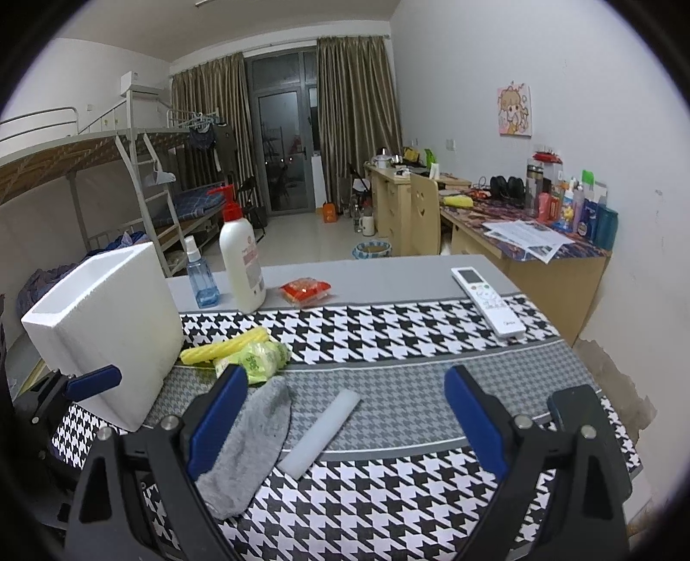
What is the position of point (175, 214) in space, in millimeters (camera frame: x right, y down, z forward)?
(-1433, -667, 1818)

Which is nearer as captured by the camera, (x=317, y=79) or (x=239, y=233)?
(x=239, y=233)

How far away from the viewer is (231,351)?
0.926ft

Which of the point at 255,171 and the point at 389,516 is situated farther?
the point at 255,171

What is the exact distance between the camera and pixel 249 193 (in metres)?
3.04

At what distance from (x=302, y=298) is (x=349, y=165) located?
2.99 m

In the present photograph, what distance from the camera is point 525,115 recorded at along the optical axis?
2.863ft

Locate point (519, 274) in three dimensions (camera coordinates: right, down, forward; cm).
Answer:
(45.6, -5.1, 58.7)

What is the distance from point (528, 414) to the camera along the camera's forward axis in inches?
8.23

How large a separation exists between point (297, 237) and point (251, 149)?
168.5 centimetres

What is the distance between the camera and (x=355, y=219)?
3.11m

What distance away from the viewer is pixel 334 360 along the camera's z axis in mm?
312

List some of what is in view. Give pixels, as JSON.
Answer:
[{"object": "dark phone", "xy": [575, 408]}]

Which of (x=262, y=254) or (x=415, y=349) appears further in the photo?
(x=262, y=254)

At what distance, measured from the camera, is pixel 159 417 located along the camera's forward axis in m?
0.23

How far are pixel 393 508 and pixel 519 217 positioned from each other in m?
1.04

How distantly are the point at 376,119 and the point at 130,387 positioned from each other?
12.958 ft

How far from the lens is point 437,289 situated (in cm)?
43.2
